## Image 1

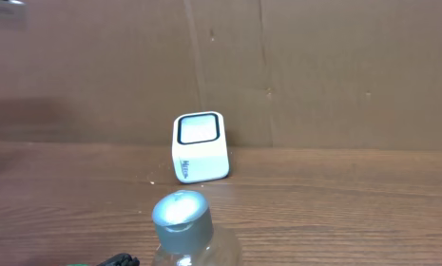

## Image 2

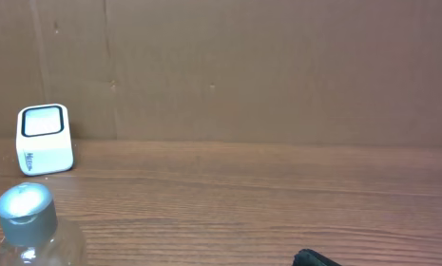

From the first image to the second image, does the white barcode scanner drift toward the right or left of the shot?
Left.

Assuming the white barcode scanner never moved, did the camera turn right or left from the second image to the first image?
Left.

